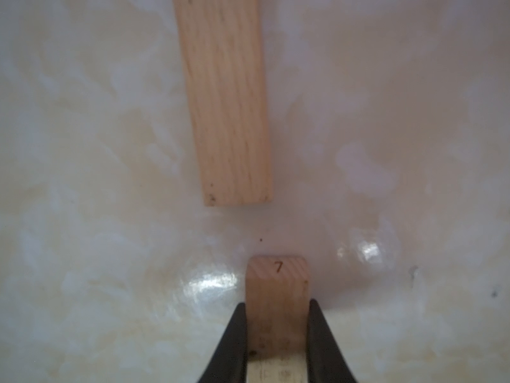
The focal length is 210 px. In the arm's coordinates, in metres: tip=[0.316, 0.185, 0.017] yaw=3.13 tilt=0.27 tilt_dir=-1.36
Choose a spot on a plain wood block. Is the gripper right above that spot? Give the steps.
Plain wood block: pixel (277, 274)
Going straight down, the gripper lands at: (272, 314)
Gap right in the image ≈ 0.002 m
Gap up in the image ≈ 0.023 m
Image right, in the arm's axes = (cos(yaw), sin(yaw)) = (cos(3.13), sin(3.13)) = (-1.000, 0.012)
Image up, in the arm's axes = (-sin(yaw), cos(yaw)) = (-0.012, -1.000)
Move = gap right × image right + gap up × image up = 0.002 × (-1.000, 0.012) + 0.023 × (-0.012, -1.000) = (-0.002, -0.023) m
New position = tip + move = (0.316, 0.185) + (-0.002, -0.023) = (0.314, 0.162) m
Distance to move = √((-0.002)² + (-0.023)²) = 0.023 m
Lined up (within 0.02 m)? 0.023 ≥ 0.02, so no
